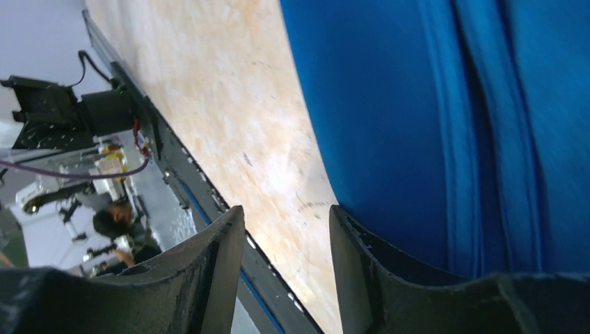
deeper object, the point at (x=561, y=140) vs the point at (x=374, y=74) = the point at (x=374, y=74)
foreground pick, the point at (x=243, y=31) vs the point at (x=471, y=53) = the point at (x=471, y=53)
the point at (x=256, y=199) distance from lens = 22.8cm
real distance the point at (x=471, y=53) to the point at (x=239, y=52) = 13.1cm
the point at (x=239, y=52) depth estimate = 17.6cm
the point at (x=213, y=280)–the point at (x=256, y=199) distance = 14.3cm
dist the point at (x=374, y=74) to the point at (x=243, y=31) = 9.1cm
the point at (x=213, y=280) depth = 8.6cm
